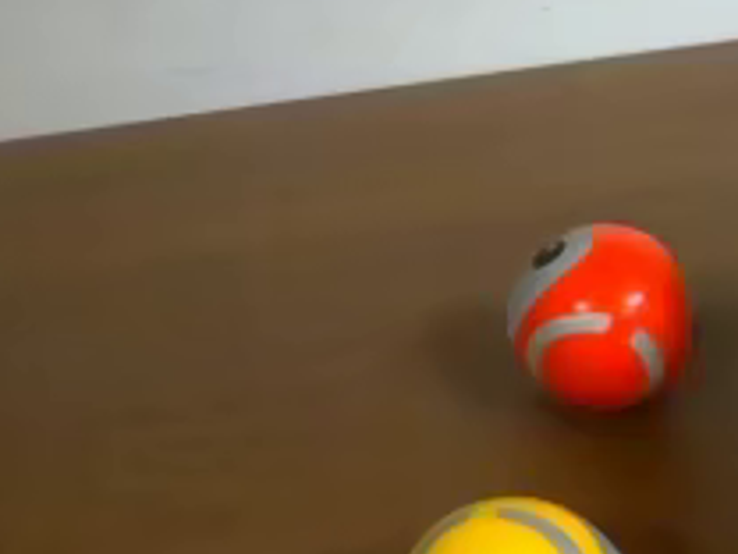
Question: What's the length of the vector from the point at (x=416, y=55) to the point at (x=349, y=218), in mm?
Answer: It's about 148 mm.

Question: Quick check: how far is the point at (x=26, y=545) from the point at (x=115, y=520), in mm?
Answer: That's roughly 28 mm.

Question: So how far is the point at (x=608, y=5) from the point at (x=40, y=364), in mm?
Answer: Best guess: 354 mm.

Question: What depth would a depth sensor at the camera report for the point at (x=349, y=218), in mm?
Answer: It's 506 mm away.

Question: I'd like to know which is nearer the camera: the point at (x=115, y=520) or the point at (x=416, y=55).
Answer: That would be the point at (x=115, y=520).

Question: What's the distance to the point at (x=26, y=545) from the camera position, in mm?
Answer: About 356 mm from the camera.

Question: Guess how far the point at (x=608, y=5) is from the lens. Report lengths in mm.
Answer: Maybe 612 mm.

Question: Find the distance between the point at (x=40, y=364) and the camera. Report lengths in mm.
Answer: 438 mm from the camera.

